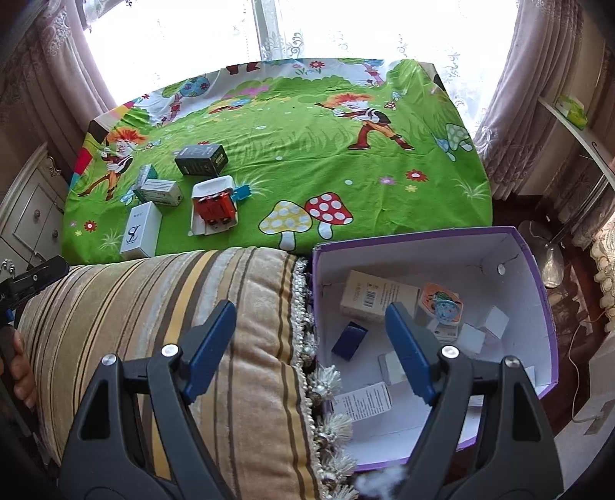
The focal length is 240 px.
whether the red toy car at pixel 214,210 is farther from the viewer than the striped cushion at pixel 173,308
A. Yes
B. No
A
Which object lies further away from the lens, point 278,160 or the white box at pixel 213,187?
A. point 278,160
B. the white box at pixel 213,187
A
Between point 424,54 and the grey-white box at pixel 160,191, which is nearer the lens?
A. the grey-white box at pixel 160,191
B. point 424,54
A
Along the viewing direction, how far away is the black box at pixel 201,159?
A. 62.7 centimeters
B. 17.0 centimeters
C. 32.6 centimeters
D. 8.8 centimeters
C
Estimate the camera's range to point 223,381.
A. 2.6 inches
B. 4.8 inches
B
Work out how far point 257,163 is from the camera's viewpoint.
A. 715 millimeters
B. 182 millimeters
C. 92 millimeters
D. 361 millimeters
D
